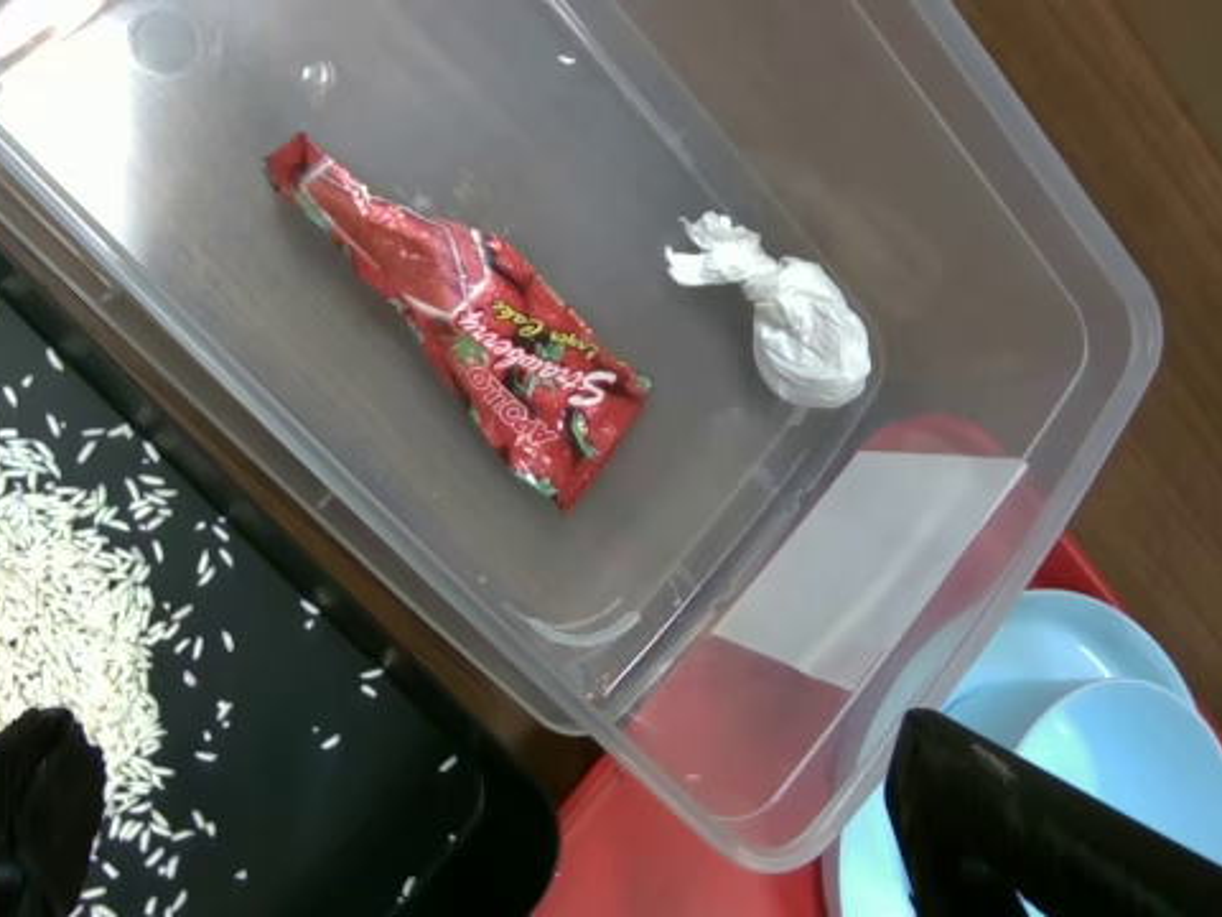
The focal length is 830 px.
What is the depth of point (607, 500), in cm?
27.6
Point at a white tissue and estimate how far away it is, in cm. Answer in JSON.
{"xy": [813, 360], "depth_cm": 26.9}
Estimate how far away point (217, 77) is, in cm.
24.5
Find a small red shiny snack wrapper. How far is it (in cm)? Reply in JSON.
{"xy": [553, 393], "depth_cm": 26.0}
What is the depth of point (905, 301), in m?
0.278
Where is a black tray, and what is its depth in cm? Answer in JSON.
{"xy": [350, 818], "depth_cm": 24.8}
